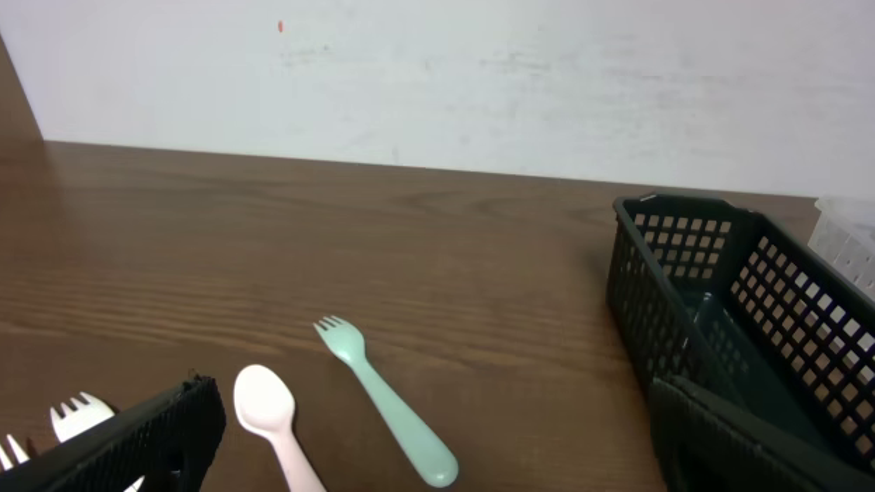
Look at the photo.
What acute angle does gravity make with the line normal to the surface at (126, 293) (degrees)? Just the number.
0
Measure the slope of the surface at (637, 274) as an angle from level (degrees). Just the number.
81
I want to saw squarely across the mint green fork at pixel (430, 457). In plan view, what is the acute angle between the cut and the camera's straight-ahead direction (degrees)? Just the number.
53
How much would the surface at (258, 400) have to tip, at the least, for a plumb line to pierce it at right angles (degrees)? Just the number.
4
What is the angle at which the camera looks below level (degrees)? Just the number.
33
